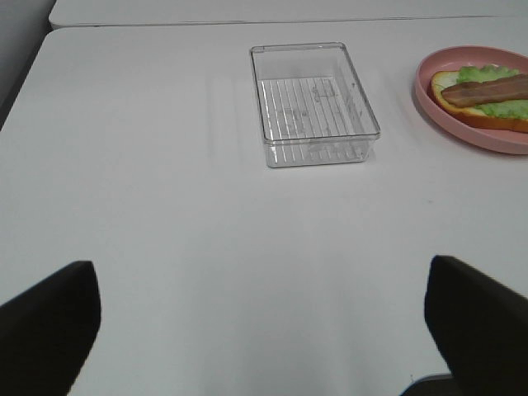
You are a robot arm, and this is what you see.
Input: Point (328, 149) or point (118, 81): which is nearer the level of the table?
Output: Point (118, 81) is lower.
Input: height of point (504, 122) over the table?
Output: It's 1.9cm up.
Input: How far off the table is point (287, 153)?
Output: Its height is 2.4cm.
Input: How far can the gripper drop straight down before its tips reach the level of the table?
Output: The tips are 24.7cm up.
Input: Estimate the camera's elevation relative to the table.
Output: It's 36.0cm up.
